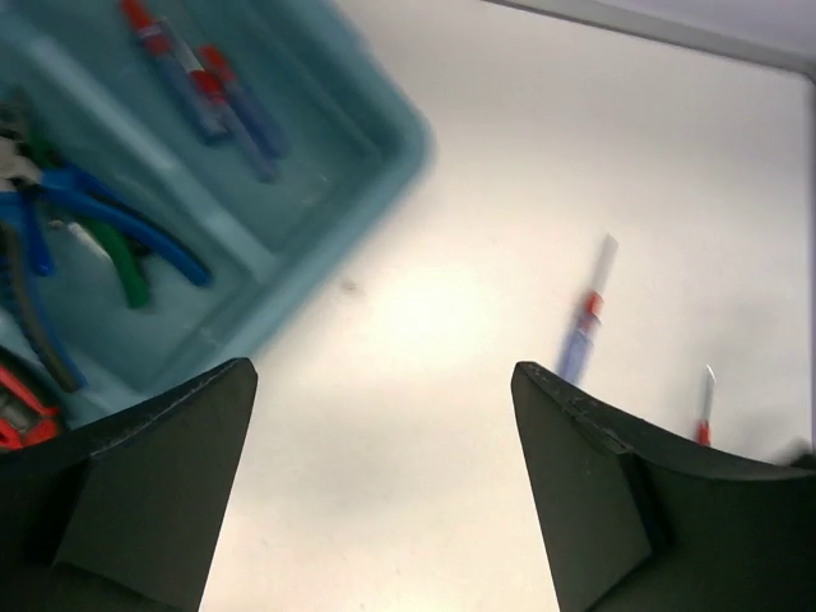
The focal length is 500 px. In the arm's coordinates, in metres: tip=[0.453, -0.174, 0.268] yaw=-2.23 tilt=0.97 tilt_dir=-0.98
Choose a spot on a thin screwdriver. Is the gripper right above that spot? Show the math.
Thin screwdriver: at (576, 349)
Spot straight below the gripper: (258, 341)
Offset right in the picture ≈ 0.289 m
Offset up in the picture ≈ -0.012 m
Picture right, in the arm's axes = (cos(yaw), sin(yaw)) = (cos(-2.23), sin(-2.23)) = (-0.612, -0.790)
Picture up, in the arm's axes = (-sin(yaw), cos(yaw)) = (0.790, -0.612)
Move = offset right × picture right + offset up × picture up = 0.289 × (-0.612, -0.790) + (-0.012) × (0.790, -0.612) = (-0.186, -0.221) m
Target = tip + move = (0.453, -0.174) + (-0.186, -0.221) = (0.267, -0.395) m
Length of the move = √((-0.186)² + (-0.221)²) = 0.289 m
Lined up (within 0.02 m)? 0.289 ≥ 0.02, so no
